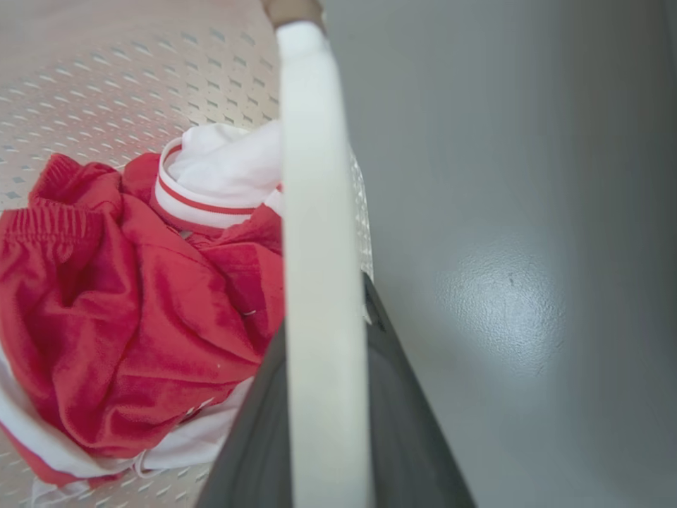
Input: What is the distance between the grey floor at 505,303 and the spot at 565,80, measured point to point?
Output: roughly 18.0cm
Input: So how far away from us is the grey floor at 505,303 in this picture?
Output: roughly 26.2cm
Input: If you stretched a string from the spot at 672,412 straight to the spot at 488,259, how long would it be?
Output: roughly 14.5cm
